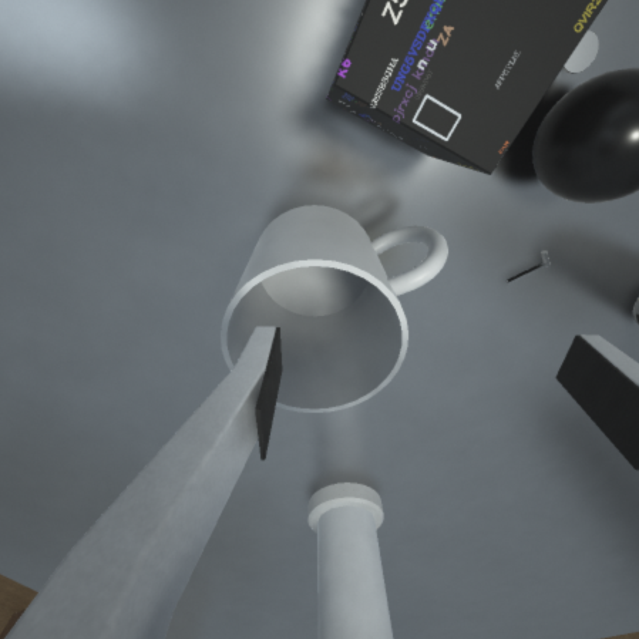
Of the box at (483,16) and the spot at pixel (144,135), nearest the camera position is the box at (483,16).
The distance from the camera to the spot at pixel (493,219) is 0.229 m.
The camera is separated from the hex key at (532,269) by 0.247 m.
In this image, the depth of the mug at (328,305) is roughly 0.261 m.
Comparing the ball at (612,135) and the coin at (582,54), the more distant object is the coin.
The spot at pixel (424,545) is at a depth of 0.477 m.
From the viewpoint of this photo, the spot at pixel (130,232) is 0.231 m away.
